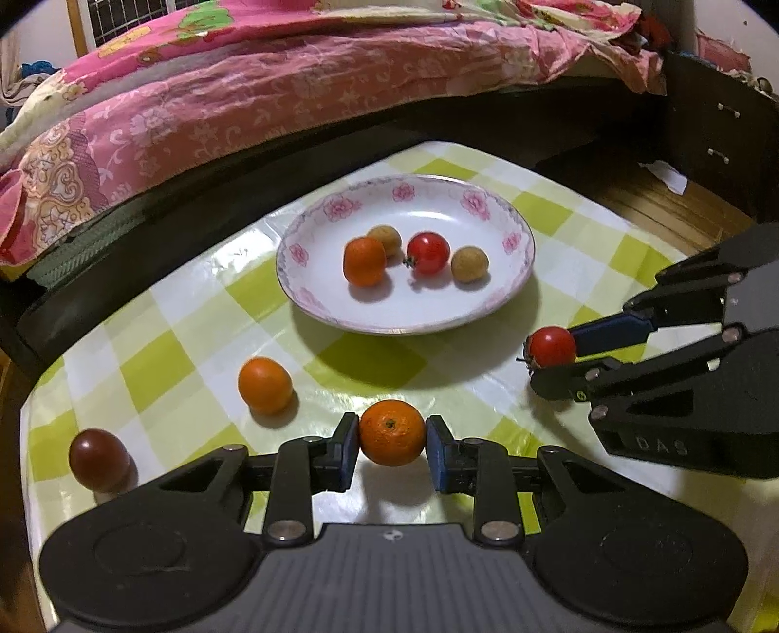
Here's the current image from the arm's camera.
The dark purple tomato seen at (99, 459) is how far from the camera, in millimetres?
It's about 148 millimetres away.
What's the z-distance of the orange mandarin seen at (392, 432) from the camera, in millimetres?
140 millimetres.
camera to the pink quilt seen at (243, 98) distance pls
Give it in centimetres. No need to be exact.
Its depth is about 27 centimetres.
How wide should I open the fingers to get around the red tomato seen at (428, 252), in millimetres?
That'd be about 30 millimetres.
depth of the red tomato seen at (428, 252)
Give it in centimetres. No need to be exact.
Depth: 24 centimetres.
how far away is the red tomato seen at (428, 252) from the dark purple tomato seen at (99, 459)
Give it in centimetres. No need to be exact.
Straight line: 25 centimetres.
